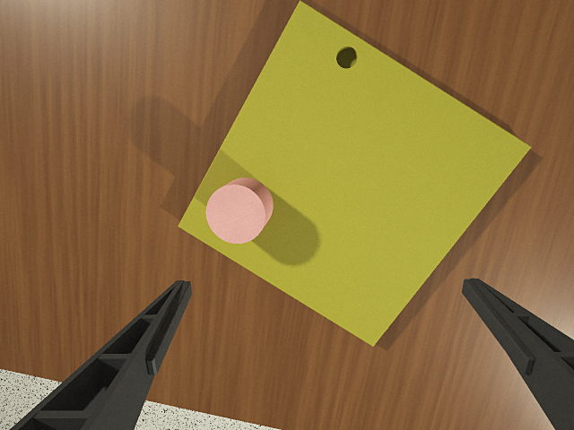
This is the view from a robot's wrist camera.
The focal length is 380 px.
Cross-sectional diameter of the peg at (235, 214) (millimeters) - 40 mm
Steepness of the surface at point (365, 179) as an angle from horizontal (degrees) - 0°
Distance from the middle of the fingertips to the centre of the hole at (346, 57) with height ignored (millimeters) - 93 mm
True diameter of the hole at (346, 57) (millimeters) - 14 mm
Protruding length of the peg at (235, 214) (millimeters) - 32 mm
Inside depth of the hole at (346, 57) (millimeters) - 9 mm
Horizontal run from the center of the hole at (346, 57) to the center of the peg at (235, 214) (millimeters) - 123 mm
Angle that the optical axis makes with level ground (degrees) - 74°
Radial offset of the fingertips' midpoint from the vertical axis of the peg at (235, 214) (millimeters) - 64 mm
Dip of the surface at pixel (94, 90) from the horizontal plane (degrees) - 0°
